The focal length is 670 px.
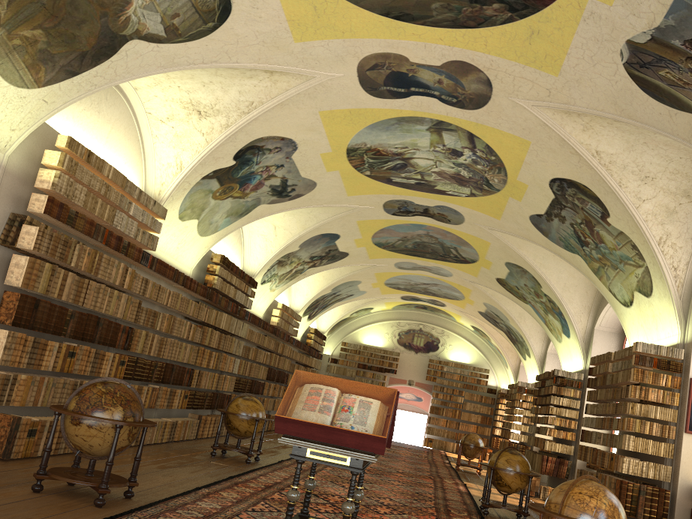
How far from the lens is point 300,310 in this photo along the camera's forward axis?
29453 mm

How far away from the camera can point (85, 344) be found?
507 inches

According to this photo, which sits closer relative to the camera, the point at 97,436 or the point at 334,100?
the point at 97,436

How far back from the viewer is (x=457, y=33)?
1025 cm

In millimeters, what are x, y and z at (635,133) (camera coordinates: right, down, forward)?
(4803, -2098, 10995)

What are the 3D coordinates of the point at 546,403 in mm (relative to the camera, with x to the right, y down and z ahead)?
(6230, 4482, 20417)

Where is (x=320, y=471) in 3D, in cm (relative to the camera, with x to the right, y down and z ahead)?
(-59, 484, 1510)

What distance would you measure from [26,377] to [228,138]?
602 centimetres

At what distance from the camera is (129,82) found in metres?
12.5

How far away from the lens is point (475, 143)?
13939 millimetres

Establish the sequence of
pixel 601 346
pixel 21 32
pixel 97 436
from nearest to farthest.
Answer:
1. pixel 97 436
2. pixel 21 32
3. pixel 601 346

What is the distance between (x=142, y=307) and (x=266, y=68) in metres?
5.45

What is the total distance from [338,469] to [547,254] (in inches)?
336

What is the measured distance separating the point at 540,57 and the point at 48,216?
7.78 meters

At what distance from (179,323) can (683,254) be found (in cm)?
1088

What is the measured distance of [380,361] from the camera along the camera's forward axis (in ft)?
123

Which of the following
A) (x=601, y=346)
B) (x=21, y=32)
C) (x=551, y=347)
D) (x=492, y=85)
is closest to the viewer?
(x=21, y=32)

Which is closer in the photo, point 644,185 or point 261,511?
point 261,511

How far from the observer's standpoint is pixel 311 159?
15.7 meters

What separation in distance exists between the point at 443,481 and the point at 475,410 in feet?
60.5

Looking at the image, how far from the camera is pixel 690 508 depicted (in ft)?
37.8

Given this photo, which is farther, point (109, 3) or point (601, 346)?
point (601, 346)

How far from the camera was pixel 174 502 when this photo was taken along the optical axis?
28.1ft
